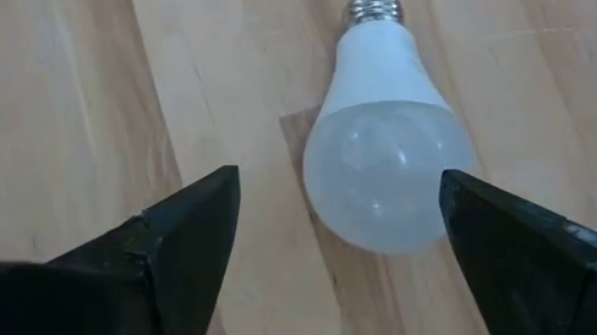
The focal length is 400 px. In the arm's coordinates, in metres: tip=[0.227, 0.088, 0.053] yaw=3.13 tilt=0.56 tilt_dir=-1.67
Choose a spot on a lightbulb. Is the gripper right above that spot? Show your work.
Lightbulb: at (388, 139)
Going straight down, the gripper lands at: (336, 191)
Offset right in the picture ≈ 0.015 m
Offset up in the picture ≈ 0.015 m
Picture right, in the arm's axes = (cos(yaw), sin(yaw)) = (cos(3.13), sin(3.13)) = (-1.000, 0.012)
Picture up, in the arm's axes = (-sin(yaw), cos(yaw)) = (-0.012, -1.000)
Move = offset right × picture right + offset up × picture up = 0.015 × (-1.000, 0.012) + 0.015 × (-0.012, -1.000) = (-0.015, -0.015) m
New position = tip + move = (0.227, 0.088) + (-0.015, -0.015) = (0.212, 0.073) m
Distance to move = √((-0.015)² + (-0.015)²) = 0.021 m
Lined up (within 0.02 m)? 0.021 ≥ 0.02, so no
